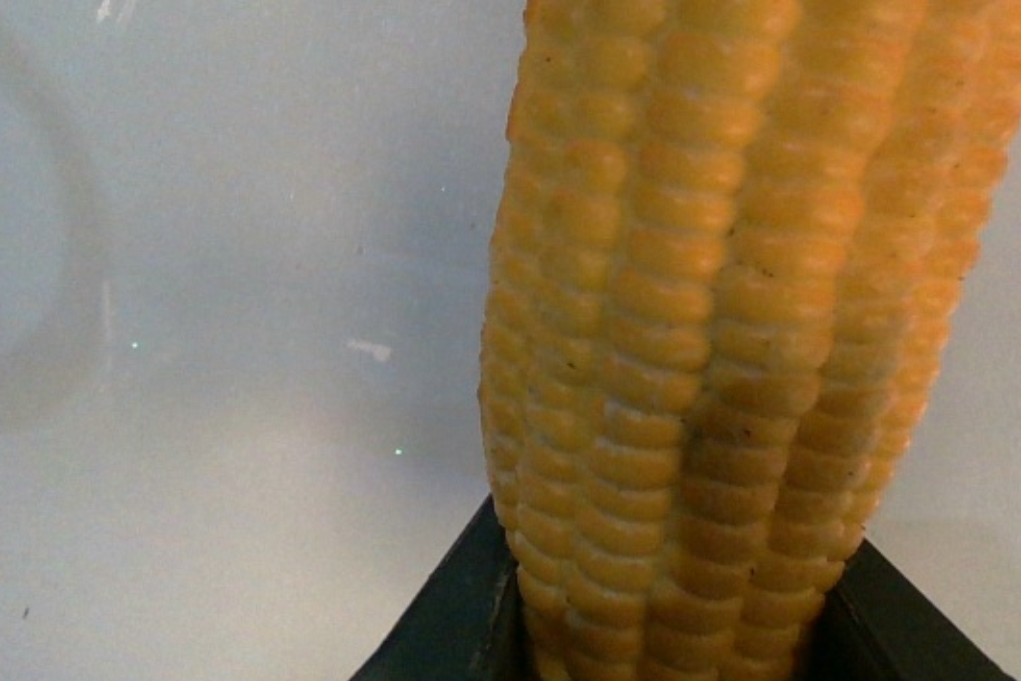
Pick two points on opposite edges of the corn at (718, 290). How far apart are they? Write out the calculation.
Physical size ≈ 4.0 cm
Edges: (491, 256), (947, 326)
Apparent size = √((947 - 491)² + (326 - 256)²) = 461 px
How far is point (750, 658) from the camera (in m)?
0.07
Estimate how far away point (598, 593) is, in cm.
6.8
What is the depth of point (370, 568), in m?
0.14
